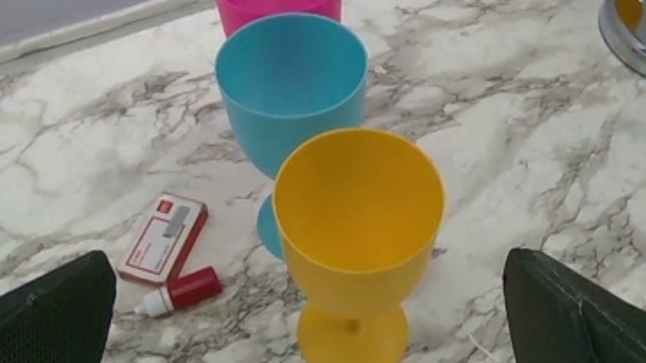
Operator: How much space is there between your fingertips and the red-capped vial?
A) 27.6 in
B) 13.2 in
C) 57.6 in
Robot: B) 13.2 in
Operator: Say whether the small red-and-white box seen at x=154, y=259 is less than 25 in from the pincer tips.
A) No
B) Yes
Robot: B) Yes
